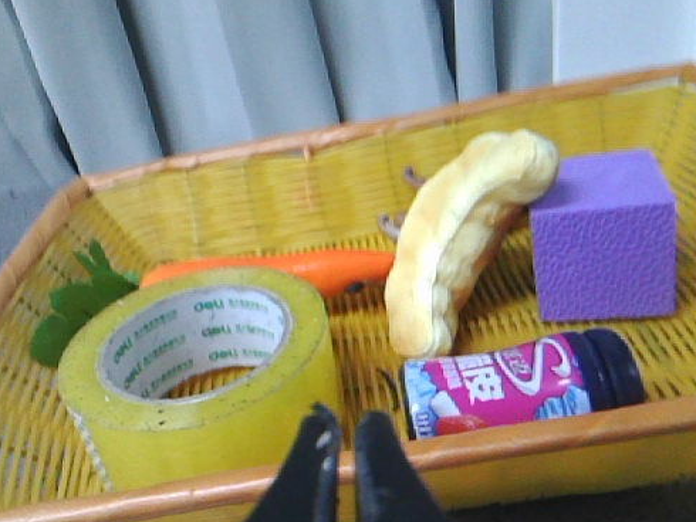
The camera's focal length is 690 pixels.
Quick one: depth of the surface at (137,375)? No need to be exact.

12 in

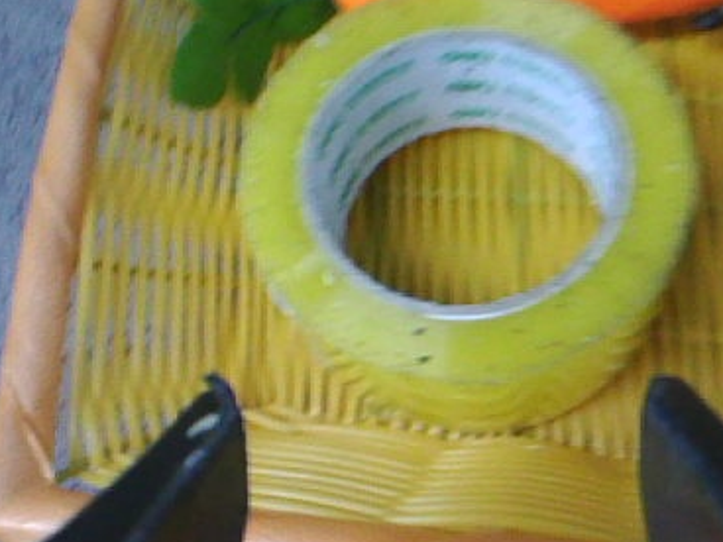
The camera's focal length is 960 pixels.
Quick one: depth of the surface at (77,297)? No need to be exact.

9 in

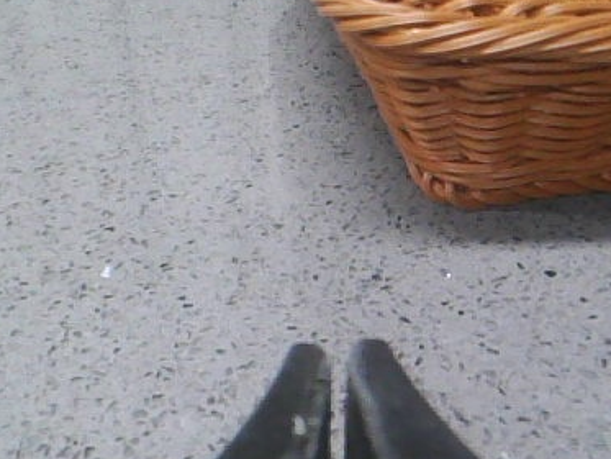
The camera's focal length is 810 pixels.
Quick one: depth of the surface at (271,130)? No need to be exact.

10 in

